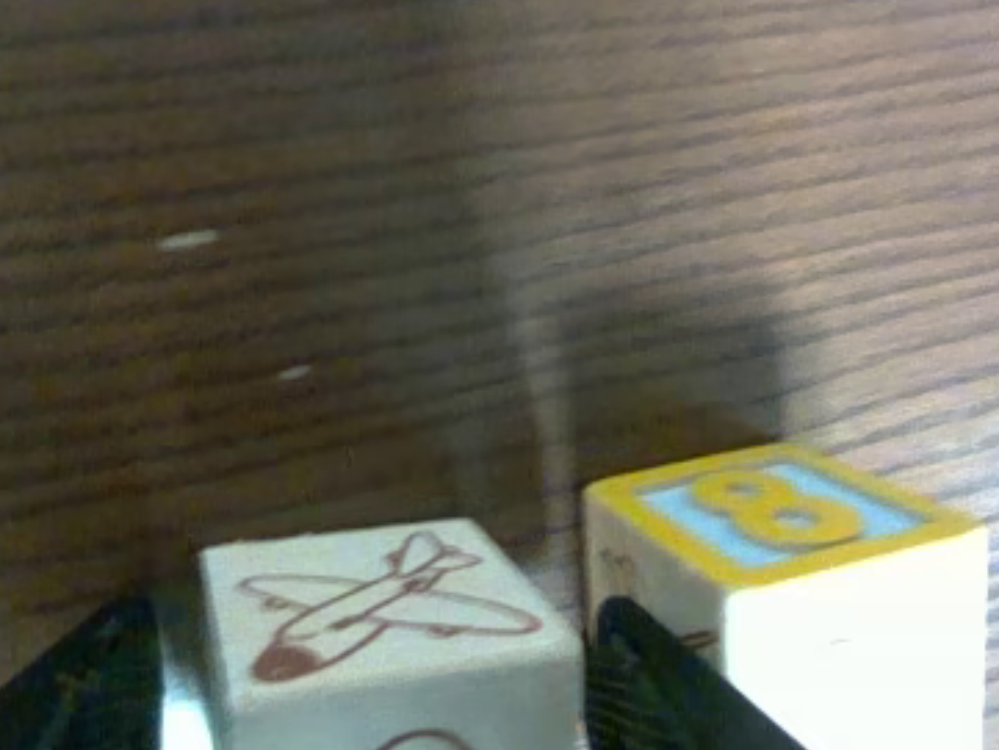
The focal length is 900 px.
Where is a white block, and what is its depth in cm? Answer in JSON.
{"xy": [394, 646], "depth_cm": 7.4}
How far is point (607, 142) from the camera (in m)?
0.101
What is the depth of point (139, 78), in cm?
8.8
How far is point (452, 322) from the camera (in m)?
0.100
